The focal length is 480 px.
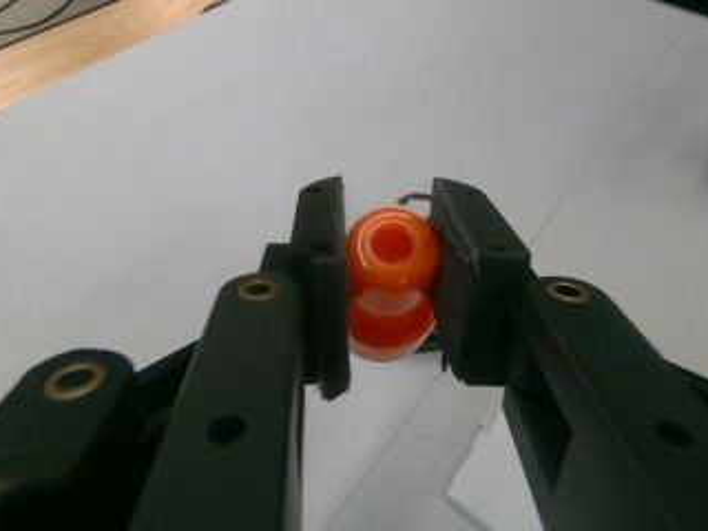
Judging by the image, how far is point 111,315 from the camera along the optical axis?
0.690 feet

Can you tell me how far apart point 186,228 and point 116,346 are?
6.8 centimetres

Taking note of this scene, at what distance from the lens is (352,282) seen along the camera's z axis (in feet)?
0.337

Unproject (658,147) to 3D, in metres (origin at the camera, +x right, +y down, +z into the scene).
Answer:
(0.195, -0.076, 0.305)

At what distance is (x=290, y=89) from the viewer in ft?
1.032

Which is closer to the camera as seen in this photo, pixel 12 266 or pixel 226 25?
pixel 12 266

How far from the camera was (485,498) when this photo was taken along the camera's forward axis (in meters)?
0.176

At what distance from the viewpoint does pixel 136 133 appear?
28.0 cm

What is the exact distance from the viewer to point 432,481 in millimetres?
179

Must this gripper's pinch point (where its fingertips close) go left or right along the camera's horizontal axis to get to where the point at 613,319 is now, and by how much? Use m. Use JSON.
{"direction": "right", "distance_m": 0.034}

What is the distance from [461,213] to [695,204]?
252 mm

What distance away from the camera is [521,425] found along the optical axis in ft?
0.259

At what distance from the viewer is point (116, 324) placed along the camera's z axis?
8.19 inches

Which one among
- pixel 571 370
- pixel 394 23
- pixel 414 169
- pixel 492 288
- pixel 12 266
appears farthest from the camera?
pixel 394 23

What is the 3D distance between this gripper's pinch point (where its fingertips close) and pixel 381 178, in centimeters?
17.1

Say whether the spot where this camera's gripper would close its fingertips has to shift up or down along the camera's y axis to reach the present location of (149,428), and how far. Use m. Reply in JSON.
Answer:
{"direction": "down", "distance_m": 0.027}

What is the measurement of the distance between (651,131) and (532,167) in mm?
99

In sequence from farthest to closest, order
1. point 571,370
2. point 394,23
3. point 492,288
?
point 394,23
point 492,288
point 571,370

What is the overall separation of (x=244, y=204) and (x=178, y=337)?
81 mm

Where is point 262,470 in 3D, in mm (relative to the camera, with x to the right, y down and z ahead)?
(-9, 20, 47)

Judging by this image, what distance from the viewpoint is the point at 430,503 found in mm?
174

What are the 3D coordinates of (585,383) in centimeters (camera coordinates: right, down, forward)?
(2.9, 1.5, 5.9)

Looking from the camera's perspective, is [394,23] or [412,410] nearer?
[412,410]

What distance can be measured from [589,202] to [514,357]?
0.728 ft

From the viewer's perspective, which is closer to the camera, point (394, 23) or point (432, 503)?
point (432, 503)

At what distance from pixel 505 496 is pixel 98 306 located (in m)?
0.186

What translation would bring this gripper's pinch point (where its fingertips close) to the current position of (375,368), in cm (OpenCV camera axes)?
(0.4, 4.8, 9.7)
